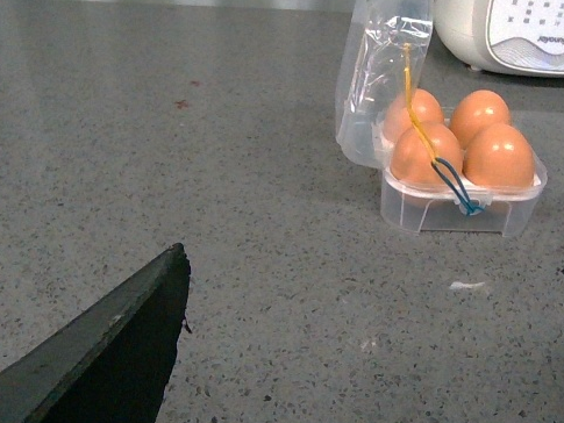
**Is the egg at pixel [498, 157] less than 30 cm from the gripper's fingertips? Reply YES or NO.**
YES

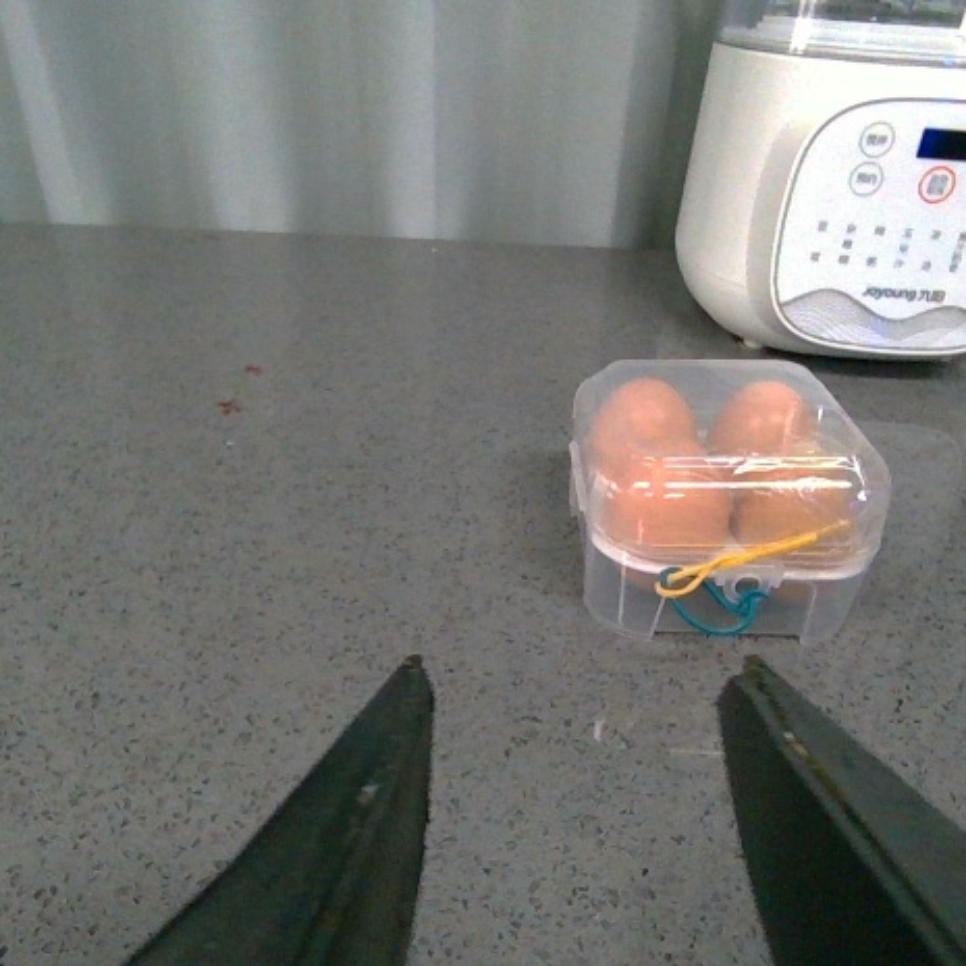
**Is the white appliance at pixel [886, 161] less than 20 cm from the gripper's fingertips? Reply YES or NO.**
NO

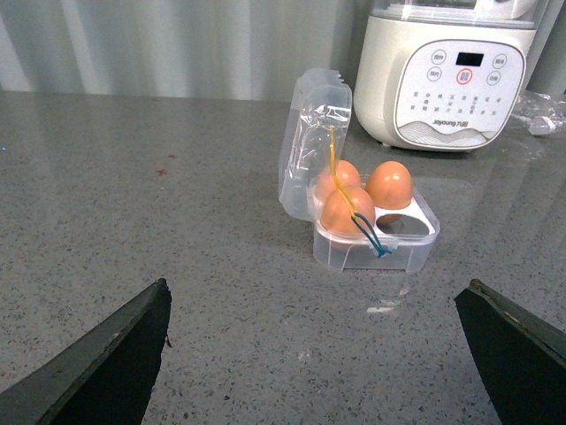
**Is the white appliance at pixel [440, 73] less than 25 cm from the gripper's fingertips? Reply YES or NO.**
NO

